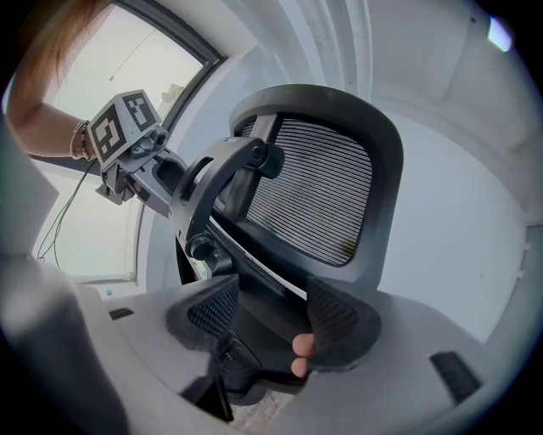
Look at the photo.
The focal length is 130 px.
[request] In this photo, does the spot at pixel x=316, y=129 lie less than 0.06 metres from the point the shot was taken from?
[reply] no
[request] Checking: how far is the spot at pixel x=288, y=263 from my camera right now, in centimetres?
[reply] 9.7
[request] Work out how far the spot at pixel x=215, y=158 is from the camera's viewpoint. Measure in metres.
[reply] 0.097
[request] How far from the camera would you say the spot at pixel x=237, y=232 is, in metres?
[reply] 0.113
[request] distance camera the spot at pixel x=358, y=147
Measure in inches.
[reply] 3.7
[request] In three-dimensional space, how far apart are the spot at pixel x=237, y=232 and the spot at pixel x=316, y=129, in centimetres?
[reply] 12.0
